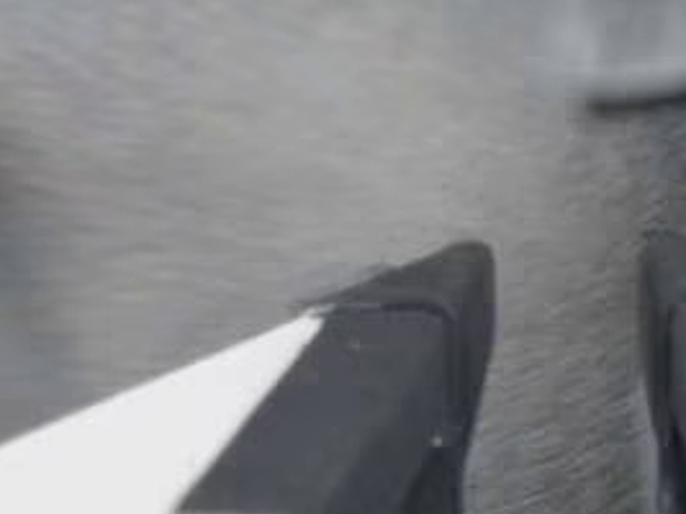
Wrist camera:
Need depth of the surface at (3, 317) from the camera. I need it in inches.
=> 9.8 inches
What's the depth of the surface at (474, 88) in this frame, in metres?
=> 0.221 metres
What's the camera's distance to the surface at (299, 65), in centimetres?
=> 23.3 centimetres
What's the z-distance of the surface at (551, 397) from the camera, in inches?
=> 8.3 inches
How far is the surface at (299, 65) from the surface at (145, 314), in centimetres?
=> 4.2 centimetres
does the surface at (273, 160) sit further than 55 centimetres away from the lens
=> no
